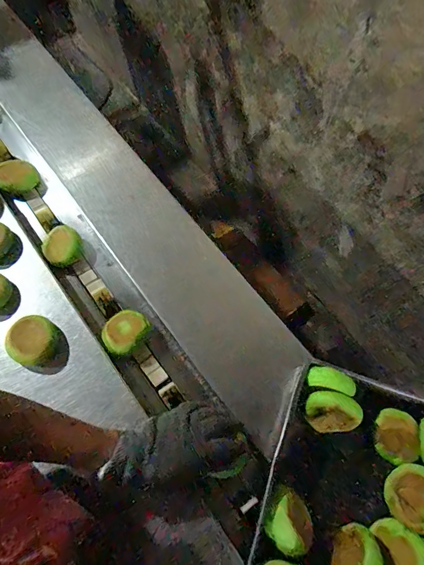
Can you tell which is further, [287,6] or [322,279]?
[322,279]

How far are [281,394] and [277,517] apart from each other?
183 mm

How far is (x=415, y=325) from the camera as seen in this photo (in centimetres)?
112.4

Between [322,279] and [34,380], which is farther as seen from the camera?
[322,279]

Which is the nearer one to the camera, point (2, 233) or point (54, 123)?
point (2, 233)

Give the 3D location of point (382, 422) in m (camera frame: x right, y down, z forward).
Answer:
(0.261, 0.213, 0.544)

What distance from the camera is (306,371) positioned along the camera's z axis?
1.751 feet

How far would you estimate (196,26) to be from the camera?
1252mm

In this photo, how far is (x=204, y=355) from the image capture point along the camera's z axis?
2.039ft

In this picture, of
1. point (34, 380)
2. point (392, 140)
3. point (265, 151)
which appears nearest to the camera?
point (34, 380)

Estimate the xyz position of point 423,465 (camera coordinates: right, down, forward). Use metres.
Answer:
(0.308, 0.266, 0.519)

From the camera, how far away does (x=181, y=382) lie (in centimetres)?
61.1

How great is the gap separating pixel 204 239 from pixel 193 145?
3.524 ft

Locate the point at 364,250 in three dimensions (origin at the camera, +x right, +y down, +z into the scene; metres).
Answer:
(0.490, -0.102, 1.142)

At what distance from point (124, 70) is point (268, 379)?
1.661 metres

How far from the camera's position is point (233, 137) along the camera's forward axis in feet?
4.778

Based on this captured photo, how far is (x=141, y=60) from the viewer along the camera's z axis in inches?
64.28

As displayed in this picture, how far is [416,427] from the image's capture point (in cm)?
53.9

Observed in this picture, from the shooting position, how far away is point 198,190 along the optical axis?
163.9cm

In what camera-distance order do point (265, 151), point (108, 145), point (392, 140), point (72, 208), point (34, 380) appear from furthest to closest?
point (265, 151) → point (72, 208) → point (392, 140) → point (108, 145) → point (34, 380)

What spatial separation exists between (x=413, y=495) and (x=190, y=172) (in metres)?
1.442

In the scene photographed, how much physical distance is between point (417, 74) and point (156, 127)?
1.254 meters

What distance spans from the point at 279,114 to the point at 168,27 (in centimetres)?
65.8
